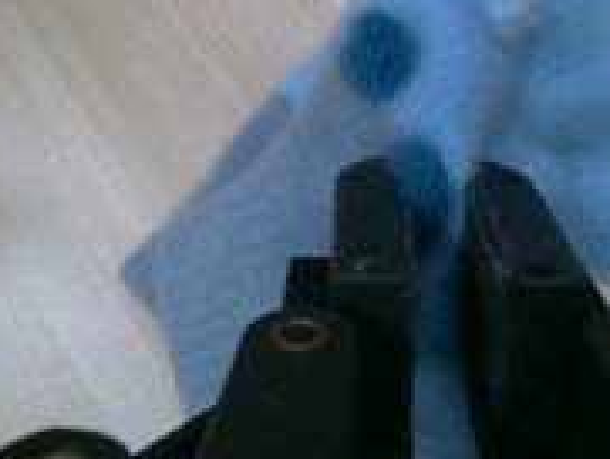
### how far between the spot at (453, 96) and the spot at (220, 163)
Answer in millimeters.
Straight line: 134mm.

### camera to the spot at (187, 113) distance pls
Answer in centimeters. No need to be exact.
About 22cm.

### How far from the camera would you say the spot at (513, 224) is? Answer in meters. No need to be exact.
About 0.08m.

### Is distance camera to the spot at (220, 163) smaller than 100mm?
No.

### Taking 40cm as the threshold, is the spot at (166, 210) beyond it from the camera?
No.

